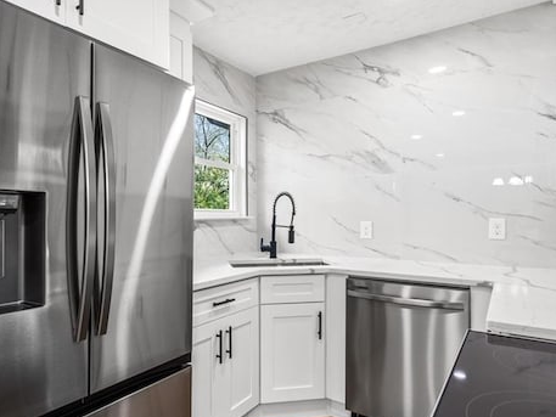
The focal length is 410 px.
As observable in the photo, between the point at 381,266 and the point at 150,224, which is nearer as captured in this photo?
the point at 150,224

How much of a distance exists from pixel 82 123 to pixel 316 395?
2070 mm

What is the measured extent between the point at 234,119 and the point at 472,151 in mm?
1697

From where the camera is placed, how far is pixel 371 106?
2974mm

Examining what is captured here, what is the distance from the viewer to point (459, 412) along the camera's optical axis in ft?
2.60

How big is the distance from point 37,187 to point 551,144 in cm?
261

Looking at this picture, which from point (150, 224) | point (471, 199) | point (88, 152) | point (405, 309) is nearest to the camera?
point (88, 152)

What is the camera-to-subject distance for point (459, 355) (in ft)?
3.59

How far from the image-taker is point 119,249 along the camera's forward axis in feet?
4.09

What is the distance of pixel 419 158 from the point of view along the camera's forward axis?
9.22 feet

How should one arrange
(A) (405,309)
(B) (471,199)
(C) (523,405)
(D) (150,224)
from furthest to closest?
1. (B) (471,199)
2. (A) (405,309)
3. (D) (150,224)
4. (C) (523,405)

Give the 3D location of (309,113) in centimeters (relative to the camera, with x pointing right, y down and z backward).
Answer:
(24, -73, -322)

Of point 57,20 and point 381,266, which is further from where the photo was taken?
point 381,266

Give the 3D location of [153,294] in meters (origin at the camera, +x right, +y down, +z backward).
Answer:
(-0.43, 0.30, -1.37)

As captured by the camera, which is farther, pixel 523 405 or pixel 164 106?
pixel 164 106

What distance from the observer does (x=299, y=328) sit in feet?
8.06

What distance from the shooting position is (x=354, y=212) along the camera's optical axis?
303 centimetres

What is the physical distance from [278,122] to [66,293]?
2.51 m

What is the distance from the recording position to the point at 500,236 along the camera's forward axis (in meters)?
2.56

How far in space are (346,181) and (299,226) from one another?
502 millimetres

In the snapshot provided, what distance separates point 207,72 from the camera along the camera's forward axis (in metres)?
2.88

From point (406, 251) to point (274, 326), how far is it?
1.06m

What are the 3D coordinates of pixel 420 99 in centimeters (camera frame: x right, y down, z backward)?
(93, -72, -281)
